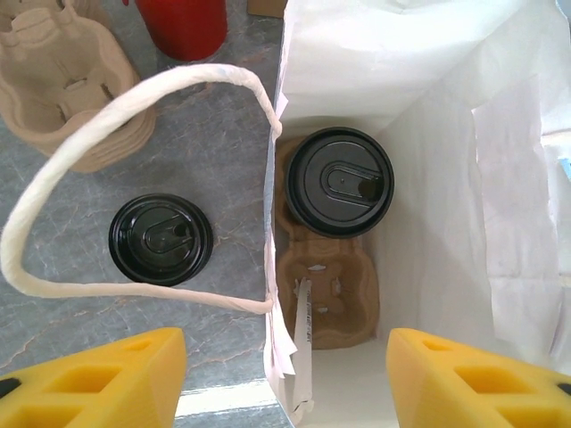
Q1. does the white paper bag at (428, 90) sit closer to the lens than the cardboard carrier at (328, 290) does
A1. Yes

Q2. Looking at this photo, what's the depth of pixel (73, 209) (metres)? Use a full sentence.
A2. The range from the camera to pixel (73, 209) is 0.379 m.

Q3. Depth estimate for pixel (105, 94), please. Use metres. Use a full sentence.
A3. The estimated depth of pixel (105, 94) from the camera is 0.319 m.

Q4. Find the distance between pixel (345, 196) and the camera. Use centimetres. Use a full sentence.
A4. Along the camera's viewing axis, pixel (345, 196) is 27.1 cm out.

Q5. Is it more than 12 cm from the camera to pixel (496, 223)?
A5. Yes

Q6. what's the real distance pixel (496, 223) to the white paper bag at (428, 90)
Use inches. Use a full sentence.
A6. The actual distance between pixel (496, 223) and the white paper bag at (428, 90) is close to 4.5 in.

